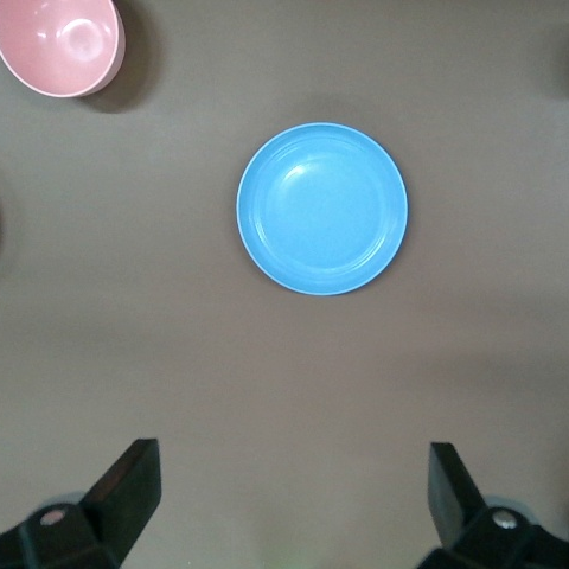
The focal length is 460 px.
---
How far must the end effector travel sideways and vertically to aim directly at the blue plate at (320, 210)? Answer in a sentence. The sideways and vertical offset from the gripper's axis to the blue plate at (320, 210) is 0.5 cm to the right and 10.5 cm up.
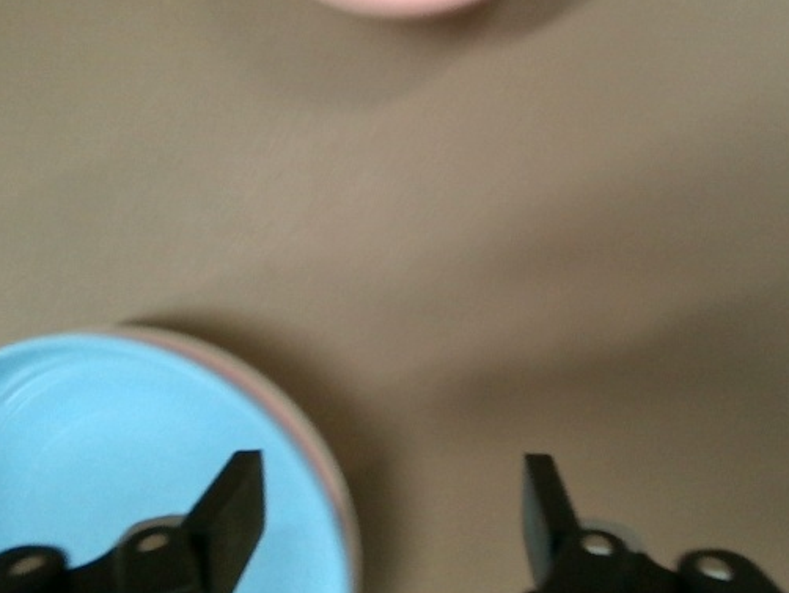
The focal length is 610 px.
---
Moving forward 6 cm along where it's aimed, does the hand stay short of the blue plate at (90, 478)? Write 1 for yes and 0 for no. 1
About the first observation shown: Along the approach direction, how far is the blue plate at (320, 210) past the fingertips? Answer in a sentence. Along the tool axis, the blue plate at (320, 210) sits beyond the tool tip by 40.2 cm.
